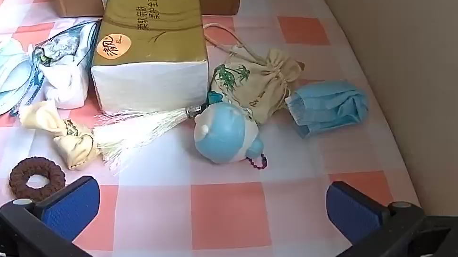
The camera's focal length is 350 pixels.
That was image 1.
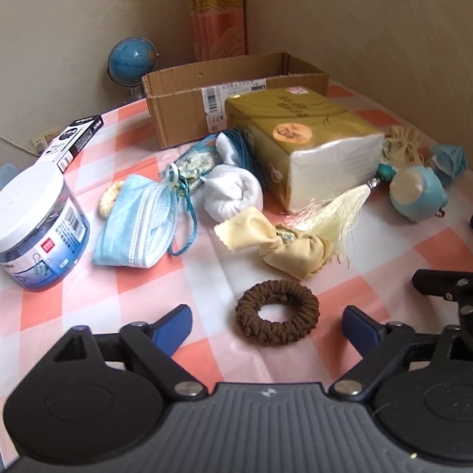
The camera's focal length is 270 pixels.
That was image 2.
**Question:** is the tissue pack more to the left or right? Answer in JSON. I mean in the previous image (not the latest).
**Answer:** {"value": "left"}

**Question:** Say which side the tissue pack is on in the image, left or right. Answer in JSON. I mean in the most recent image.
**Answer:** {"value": "right"}

